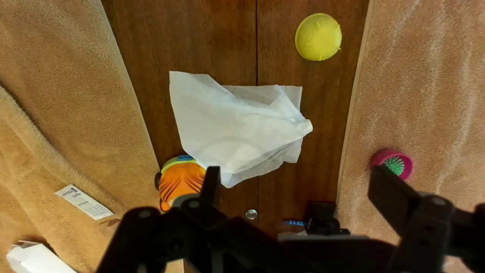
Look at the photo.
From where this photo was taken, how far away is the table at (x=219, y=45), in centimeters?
That's 37.2 cm.
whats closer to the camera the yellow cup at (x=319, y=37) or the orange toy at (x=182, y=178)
The yellow cup.
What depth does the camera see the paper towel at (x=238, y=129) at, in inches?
Somewhere near 16.3 in.
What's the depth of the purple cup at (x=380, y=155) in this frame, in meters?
I'd say 0.442 m.
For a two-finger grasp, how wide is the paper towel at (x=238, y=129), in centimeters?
About 19.1 cm, judging by the image.
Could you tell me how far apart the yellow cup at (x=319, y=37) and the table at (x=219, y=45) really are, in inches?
Somewhere around 5.1 in.
